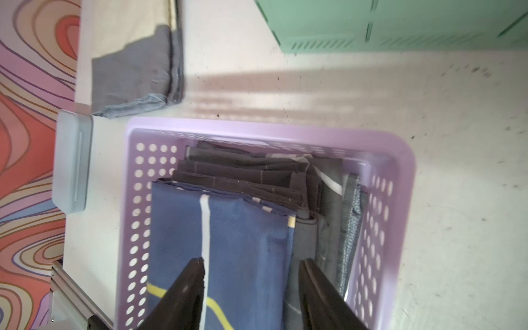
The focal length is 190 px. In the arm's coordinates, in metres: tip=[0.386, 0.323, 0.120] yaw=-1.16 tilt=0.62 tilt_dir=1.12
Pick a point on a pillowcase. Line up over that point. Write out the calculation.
Pillowcase: pixel (242, 228)
Spot straight below the gripper: (282, 240)
Error right in the picture ≈ -0.034 m
Error up in the picture ≈ 0.003 m
Picture right, in the arm's axes = (cos(yaw), sin(yaw)) = (cos(-1.16), sin(-1.16)) = (0.399, -0.917)
Picture up, in the arm's axes = (-sin(yaw), cos(yaw)) = (0.917, 0.399)
Move = error right * picture right + error up * picture up = -0.034 * (0.399, -0.917) + 0.003 * (0.917, 0.399) = (-0.011, 0.032) m
Goal = tip + move = (0.386, 0.323) + (-0.011, 0.032) = (0.375, 0.355) m
Length of the move = sqrt((-0.011)^2 + 0.032^2) = 0.034 m
Lined up before the move (within 0.02 m)? 0.034 >= 0.02, so no
